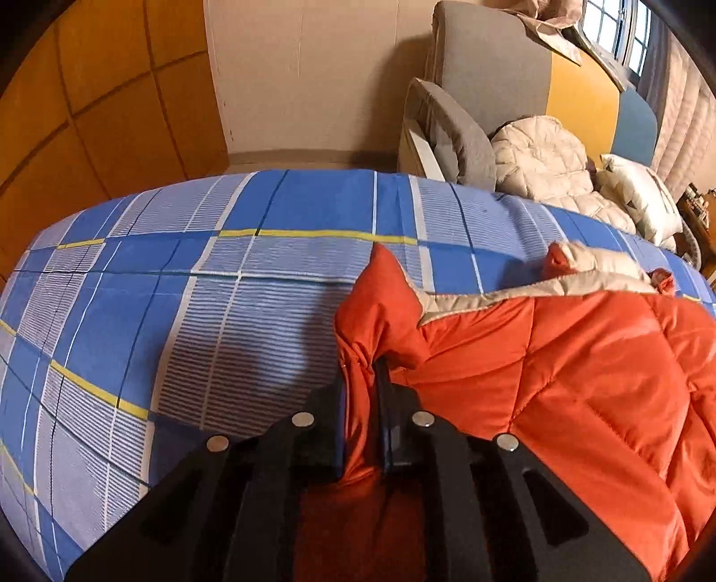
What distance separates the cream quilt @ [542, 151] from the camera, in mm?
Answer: around 540 mm
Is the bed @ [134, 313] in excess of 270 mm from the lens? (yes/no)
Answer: no
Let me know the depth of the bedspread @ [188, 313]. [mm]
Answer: around 173 mm
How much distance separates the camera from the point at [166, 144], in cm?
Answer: around 71.9 cm
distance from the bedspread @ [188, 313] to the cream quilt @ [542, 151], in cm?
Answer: around 82.9 cm
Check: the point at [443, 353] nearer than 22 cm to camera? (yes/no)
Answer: yes
